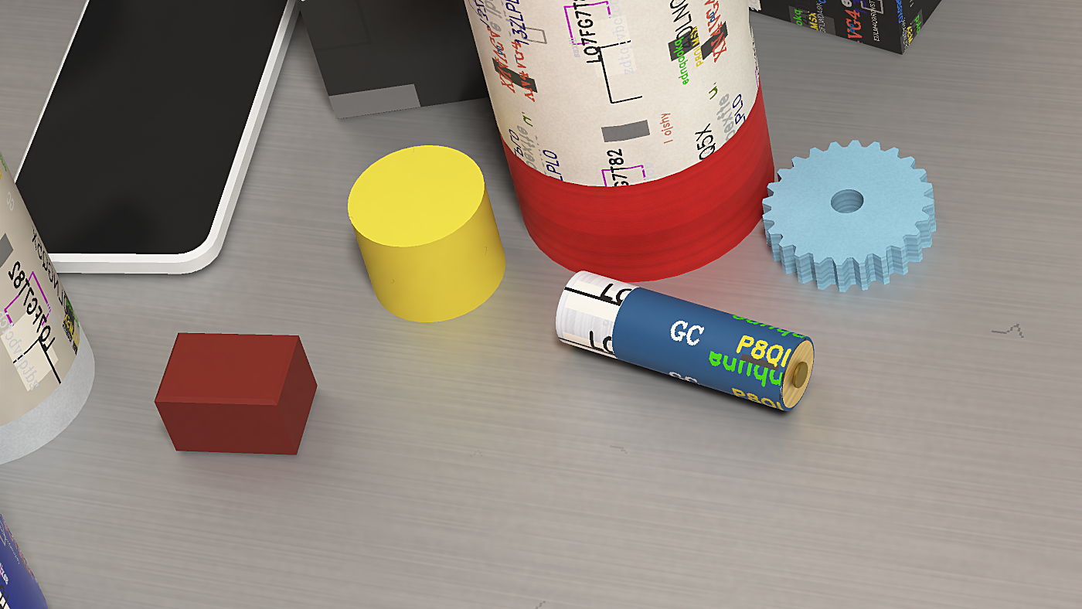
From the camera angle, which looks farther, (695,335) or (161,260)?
(161,260)

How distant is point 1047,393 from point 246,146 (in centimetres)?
26.2

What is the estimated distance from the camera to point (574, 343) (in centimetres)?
74.8

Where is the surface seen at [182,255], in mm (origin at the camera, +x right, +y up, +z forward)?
(-107, 15, 799)

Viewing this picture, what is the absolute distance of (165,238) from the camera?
80.5 cm

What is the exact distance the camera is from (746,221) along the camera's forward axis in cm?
77.1

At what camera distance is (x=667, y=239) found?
757 mm

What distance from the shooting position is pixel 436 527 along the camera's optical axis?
0.72 m

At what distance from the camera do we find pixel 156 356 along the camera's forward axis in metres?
0.78

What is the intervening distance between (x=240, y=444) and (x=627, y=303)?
0.378 ft

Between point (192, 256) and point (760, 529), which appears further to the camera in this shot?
point (192, 256)

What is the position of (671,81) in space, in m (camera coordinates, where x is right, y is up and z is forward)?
(0.035, 0.060, 0.716)

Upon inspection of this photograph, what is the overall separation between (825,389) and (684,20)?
0.357 feet

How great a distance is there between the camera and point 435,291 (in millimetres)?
764

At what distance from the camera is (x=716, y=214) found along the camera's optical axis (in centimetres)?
75.9

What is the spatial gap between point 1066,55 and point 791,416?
0.15 meters

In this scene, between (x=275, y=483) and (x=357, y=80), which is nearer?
(x=275, y=483)
